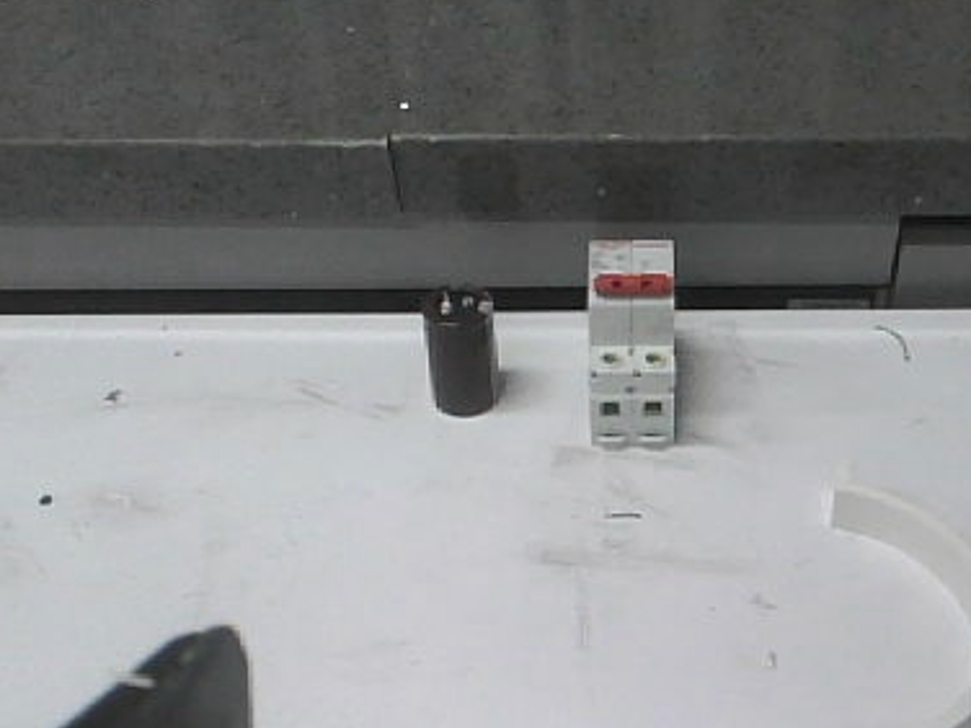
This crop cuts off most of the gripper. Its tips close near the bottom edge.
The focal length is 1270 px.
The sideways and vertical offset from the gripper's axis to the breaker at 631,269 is 0.005 m to the right and 0.071 m down.
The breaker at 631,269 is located 0.400 m from the end effector's fingertips.
